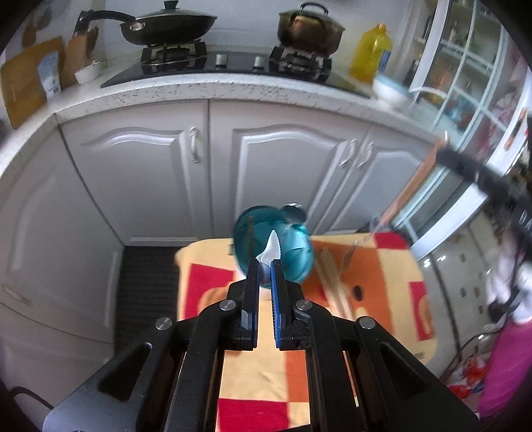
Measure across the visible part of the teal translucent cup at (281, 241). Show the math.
Physical size ≈ 12.1 cm
Edge pixels: (232, 234), (312, 246)
Size in the image = sqrt((312 - 232)^2 + (246 - 234)^2) = 81 px
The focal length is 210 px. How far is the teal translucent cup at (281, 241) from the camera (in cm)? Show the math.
Depth = focal length * physical size / size in the image = 210 * 12.1 / 81 = 31.4 cm
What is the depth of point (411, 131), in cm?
47.6
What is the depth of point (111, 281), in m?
0.64
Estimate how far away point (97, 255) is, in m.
0.57
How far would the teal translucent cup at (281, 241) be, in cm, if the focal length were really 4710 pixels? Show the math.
Depth = focal length * physical size / size in the image = 4710 * 12.1 / 81 = 703.6 cm
